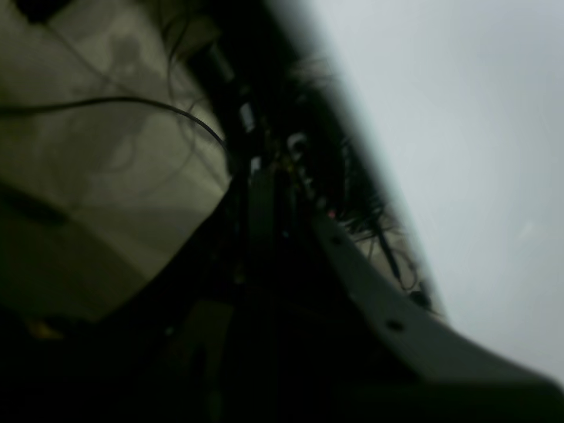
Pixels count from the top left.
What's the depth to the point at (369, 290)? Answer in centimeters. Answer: The depth is 6.7 centimeters.
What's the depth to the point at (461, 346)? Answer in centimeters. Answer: The depth is 5.3 centimeters.
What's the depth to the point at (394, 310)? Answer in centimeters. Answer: The depth is 6.2 centimeters.
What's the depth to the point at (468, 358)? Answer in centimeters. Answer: The depth is 5.0 centimeters.
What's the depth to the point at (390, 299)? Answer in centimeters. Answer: The depth is 6.5 centimeters.
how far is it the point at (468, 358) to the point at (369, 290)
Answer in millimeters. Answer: Roughly 21 millimeters.
